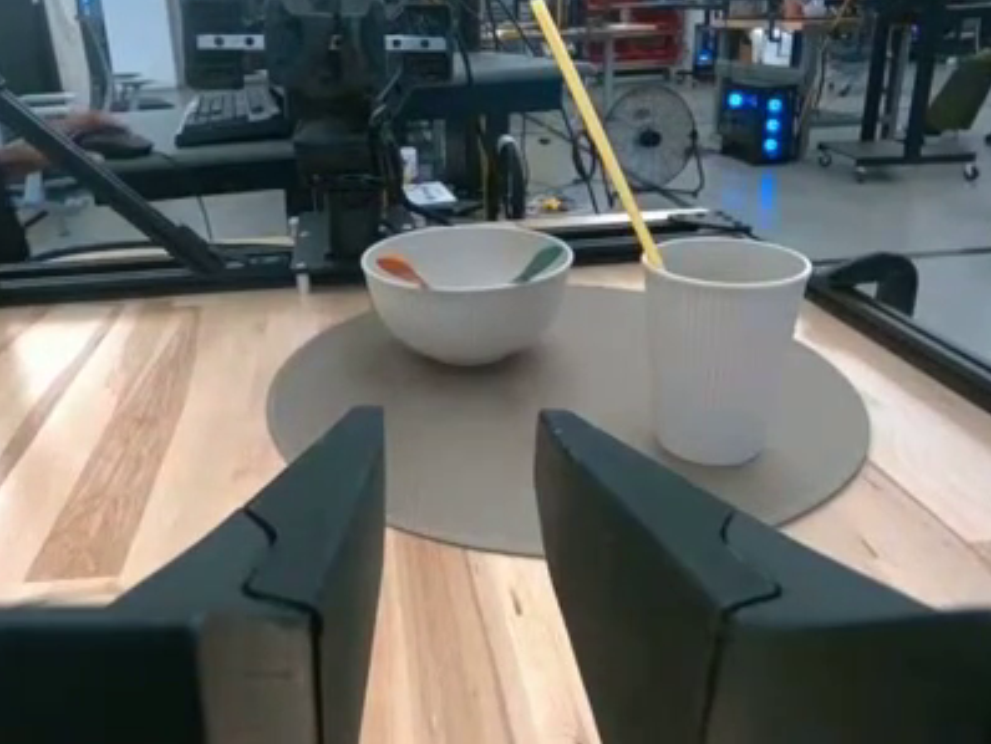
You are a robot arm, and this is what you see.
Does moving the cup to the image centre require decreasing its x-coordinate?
yes
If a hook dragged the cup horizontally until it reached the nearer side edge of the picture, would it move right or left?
right
